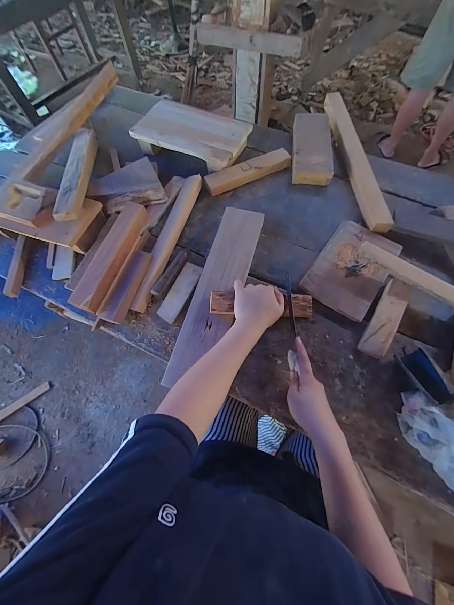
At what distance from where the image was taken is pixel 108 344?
4.119 feet

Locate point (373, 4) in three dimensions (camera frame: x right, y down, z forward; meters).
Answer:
(0.912, -1.860, 1.503)

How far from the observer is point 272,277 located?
0.575 m

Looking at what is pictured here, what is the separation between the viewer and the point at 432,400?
413 millimetres

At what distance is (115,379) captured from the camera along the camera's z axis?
120.6 cm

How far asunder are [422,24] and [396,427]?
7.709ft

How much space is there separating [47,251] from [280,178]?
0.670 m

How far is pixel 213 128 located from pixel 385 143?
173.8 cm

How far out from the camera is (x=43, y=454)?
109.2 cm

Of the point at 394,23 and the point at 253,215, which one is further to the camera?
the point at 394,23

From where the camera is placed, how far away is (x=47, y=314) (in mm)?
1356

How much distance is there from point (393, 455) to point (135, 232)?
2.373ft

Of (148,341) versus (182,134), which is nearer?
(148,341)

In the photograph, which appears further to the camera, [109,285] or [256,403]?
[109,285]

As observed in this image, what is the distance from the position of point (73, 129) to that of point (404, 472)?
49.29 inches

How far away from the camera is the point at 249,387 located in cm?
48.7

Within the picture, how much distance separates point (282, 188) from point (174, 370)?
22.46 inches

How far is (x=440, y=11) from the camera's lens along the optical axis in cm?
119.3

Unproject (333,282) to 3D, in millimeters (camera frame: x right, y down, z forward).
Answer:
(240, -45, 545)

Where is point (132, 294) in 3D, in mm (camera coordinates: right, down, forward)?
(-220, -19, 559)

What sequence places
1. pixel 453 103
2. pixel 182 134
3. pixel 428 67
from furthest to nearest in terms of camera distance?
pixel 453 103
pixel 428 67
pixel 182 134

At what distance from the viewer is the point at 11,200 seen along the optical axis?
60.5 centimetres

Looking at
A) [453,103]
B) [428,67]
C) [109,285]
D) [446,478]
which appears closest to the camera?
[446,478]
